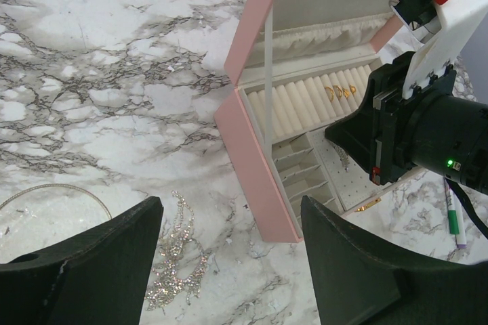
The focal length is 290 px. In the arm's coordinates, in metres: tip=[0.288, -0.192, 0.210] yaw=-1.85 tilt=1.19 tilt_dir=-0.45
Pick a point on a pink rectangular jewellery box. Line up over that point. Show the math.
Pink rectangular jewellery box: at (308, 43)
Where the gripper would land: (168, 229)
Gap right in the image ≈ 0.115 m
Gap up in the image ≈ 0.189 m
Image right, in the arm's axes = (cos(yaw), sin(yaw)) = (cos(-1.85), sin(-1.85)) = (-0.276, -0.961)
Image up, in the arm's axes = (-sin(yaw), cos(yaw)) = (0.961, -0.276)
Move = gap right × image right + gap up × image up = 0.115 × (-0.276, -0.961) + 0.189 × (0.961, -0.276) = (0.150, -0.163) m
Goal = tip + move = (0.288, -0.192) + (0.150, -0.163) = (0.438, -0.355) m
Distance to move = √(0.150² + (-0.163)²) = 0.222 m
Lined up already (within 0.02 m)? 0.222 ≥ 0.02, so no
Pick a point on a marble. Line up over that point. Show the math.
Marble: at (93, 87)
Where the gripper would land: (168, 229)
Gap right in the image ≈ -0.094 m
Gap up in the image ≈ 0.151 m
Image right, in the arm's axes = (cos(yaw), sin(yaw)) = (cos(-1.85), sin(-1.85)) = (-0.276, -0.961)
Image up, in the arm's axes = (-sin(yaw), cos(yaw)) = (0.961, -0.276)
Move = gap right × image right + gap up × image up = -0.094 × (-0.276, -0.961) + 0.151 × (0.961, -0.276) = (0.171, 0.049) m
Goal = tip + move = (0.288, -0.192) + (0.171, 0.049) = (0.459, -0.143) m
Distance to move = √(0.171² + 0.049²) = 0.178 m
Lined up already (within 0.02 m)? 0.178 ≥ 0.02, so no
